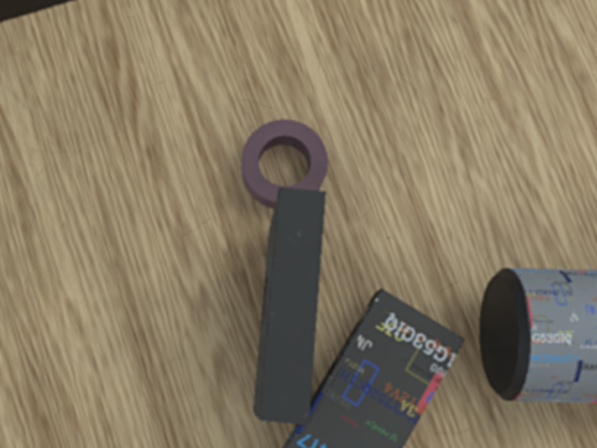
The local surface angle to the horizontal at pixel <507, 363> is 90°.
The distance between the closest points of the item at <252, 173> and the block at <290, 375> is 13 millimeters.
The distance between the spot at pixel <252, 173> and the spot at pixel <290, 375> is 151 millimeters.
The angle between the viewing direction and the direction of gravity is 13°.
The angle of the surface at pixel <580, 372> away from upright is 55°.
